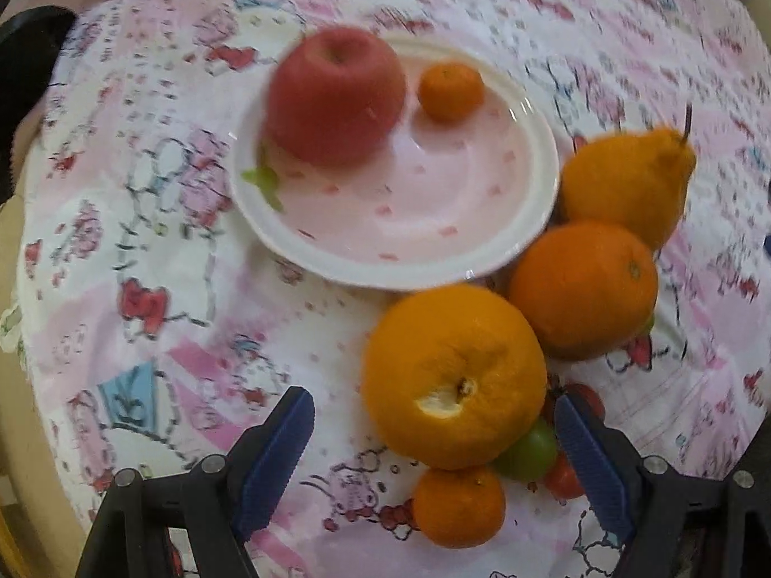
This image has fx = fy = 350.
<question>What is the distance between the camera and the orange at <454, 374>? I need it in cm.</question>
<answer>12.2 cm</answer>
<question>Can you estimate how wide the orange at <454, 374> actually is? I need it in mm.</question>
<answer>74 mm</answer>
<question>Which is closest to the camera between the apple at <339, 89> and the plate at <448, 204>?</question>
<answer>the apple</answer>
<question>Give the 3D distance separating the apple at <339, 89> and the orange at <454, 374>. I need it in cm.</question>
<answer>14.0 cm</answer>
